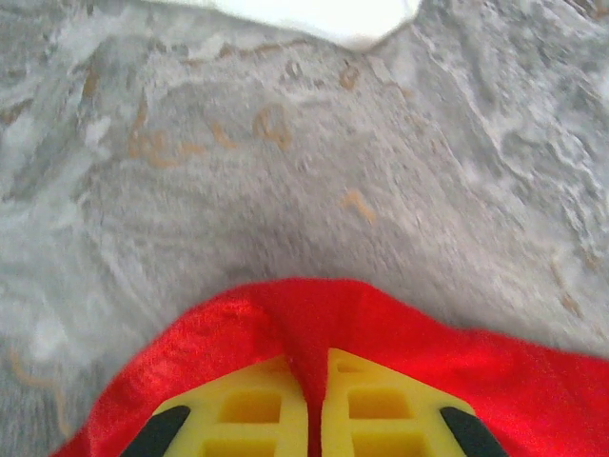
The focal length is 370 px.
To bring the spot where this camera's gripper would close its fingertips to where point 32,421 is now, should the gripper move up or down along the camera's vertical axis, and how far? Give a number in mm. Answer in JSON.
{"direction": "down", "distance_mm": 32}

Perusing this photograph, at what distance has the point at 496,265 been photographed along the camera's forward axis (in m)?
0.145

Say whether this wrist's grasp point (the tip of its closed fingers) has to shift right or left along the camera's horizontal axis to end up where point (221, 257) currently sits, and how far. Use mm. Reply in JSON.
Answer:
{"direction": "left", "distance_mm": 33}

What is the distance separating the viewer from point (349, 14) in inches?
4.83

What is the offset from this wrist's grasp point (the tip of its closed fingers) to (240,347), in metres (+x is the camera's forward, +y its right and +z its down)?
(0.034, -0.025, 0.005)

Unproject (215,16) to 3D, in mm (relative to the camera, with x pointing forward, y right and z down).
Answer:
(134, -34, -77)

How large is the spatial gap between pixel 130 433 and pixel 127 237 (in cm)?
6.6

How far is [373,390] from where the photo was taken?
0.070 m

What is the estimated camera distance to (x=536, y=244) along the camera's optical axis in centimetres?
14.7

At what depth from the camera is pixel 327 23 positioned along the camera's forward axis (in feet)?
0.411

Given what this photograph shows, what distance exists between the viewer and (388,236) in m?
0.141

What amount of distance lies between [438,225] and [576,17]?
10.2cm

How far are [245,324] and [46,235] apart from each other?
0.076 metres

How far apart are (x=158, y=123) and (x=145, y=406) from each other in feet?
0.321

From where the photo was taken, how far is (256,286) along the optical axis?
0.134 m

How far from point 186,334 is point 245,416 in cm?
6.4

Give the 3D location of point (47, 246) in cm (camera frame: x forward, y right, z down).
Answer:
(12.9, -9.1, 0.6)

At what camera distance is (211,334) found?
0.128 meters

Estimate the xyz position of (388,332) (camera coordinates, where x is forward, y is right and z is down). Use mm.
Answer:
(133, 28, 37)

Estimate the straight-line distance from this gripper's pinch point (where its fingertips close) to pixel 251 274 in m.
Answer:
0.052

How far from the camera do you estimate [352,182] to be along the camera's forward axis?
0.139m

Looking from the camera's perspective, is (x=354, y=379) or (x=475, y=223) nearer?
(x=354, y=379)

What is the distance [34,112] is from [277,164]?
0.281 ft

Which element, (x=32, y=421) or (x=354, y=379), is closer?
(x=354, y=379)

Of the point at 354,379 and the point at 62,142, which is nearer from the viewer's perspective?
the point at 354,379
